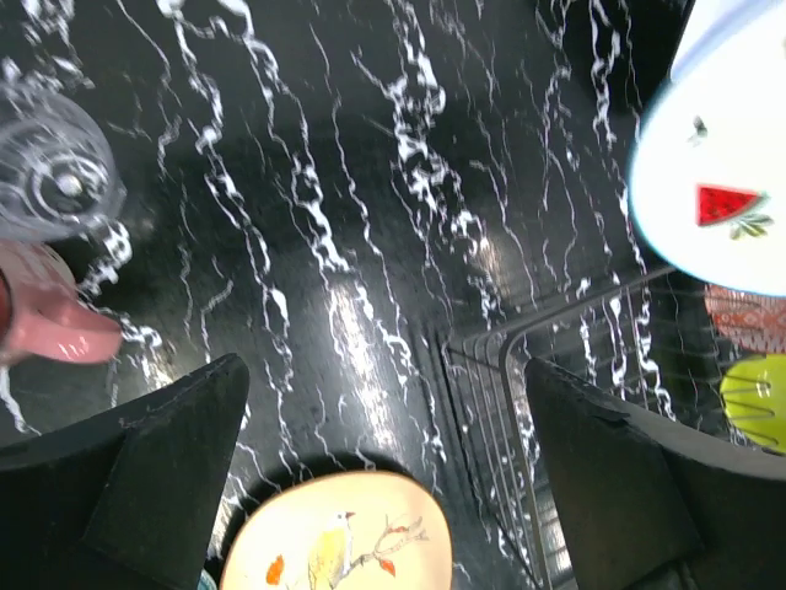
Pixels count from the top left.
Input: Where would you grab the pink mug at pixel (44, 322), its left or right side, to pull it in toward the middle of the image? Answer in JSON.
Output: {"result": "right"}
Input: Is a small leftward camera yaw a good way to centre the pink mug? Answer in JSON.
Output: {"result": "yes"}
